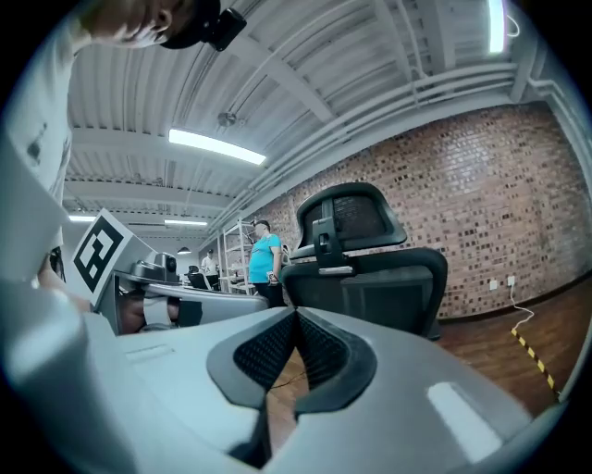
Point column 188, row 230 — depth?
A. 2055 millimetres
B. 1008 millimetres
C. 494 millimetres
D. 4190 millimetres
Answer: D. 4190 millimetres
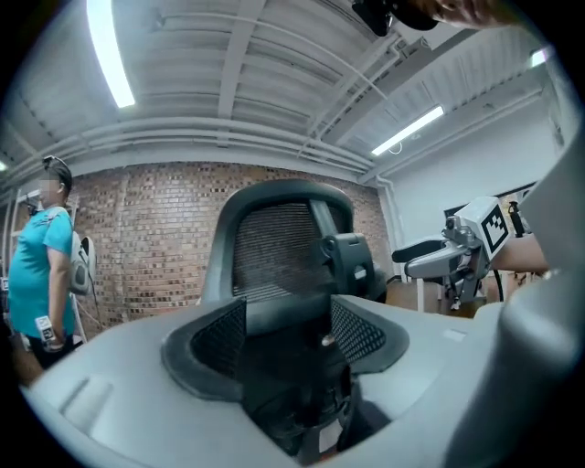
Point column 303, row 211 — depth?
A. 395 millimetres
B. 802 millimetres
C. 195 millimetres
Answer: C. 195 millimetres
